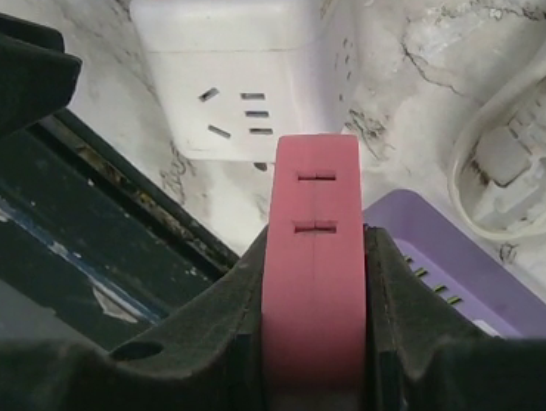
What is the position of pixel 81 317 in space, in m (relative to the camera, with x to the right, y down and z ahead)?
(-0.121, 0.071, 0.400)

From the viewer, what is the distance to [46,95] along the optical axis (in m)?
0.144

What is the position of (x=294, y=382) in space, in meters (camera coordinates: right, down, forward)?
(0.004, 0.028, 0.094)

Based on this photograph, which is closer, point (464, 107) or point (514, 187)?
point (514, 187)

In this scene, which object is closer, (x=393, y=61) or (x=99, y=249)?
(x=393, y=61)

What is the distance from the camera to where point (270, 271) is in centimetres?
9.6

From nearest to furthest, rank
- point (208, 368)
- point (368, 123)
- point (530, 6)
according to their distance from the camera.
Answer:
point (208, 368) < point (530, 6) < point (368, 123)

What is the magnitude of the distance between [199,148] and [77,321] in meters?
0.252

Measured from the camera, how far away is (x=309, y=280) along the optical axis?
0.094m

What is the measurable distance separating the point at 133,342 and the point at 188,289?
27.8 cm

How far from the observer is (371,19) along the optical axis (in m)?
0.207

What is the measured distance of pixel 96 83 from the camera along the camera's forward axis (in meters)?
0.266

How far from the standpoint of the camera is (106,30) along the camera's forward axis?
0.804 feet

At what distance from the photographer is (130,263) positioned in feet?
1.160

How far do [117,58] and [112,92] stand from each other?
0.019 metres

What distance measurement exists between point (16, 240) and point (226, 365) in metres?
0.327

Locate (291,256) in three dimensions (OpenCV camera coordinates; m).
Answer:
(0.003, 0.008, 0.097)

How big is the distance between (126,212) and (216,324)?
0.248 meters

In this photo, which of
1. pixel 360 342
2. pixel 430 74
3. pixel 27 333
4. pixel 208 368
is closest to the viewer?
pixel 208 368

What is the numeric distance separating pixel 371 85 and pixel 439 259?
80 mm

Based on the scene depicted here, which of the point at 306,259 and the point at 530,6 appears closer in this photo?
the point at 306,259

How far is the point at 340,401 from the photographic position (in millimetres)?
96

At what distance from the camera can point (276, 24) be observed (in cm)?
15.6
